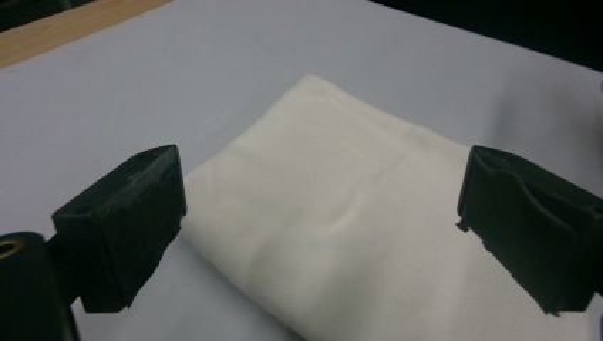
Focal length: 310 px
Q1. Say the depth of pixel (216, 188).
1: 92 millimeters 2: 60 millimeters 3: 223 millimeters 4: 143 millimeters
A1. 4

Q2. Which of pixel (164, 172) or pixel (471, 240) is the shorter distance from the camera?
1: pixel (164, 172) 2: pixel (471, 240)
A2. 1

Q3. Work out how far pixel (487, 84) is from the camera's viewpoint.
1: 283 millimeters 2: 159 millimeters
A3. 1

